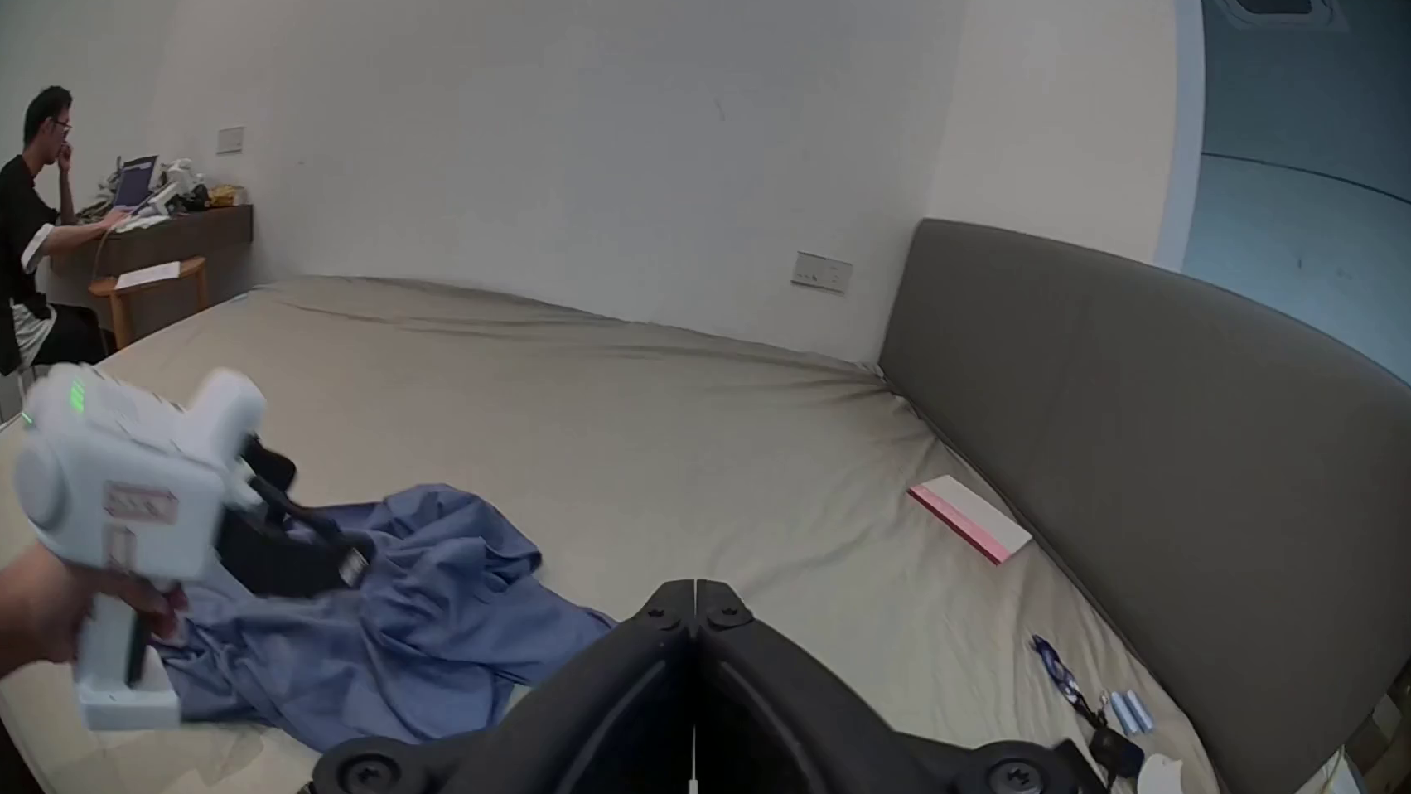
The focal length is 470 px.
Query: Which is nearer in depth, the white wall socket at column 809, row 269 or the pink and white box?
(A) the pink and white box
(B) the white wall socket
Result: A
